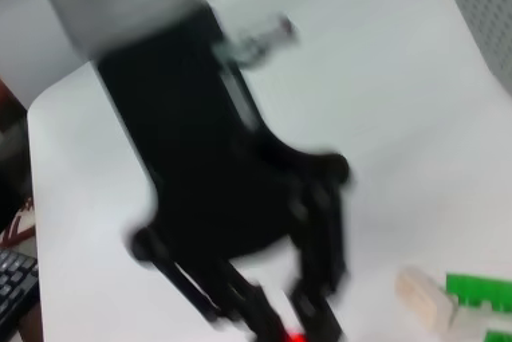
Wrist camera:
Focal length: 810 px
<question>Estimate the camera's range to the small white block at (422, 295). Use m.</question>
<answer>0.383</answer>
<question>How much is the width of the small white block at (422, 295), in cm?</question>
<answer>1.6</answer>
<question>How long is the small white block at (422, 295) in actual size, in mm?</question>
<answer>36</answer>
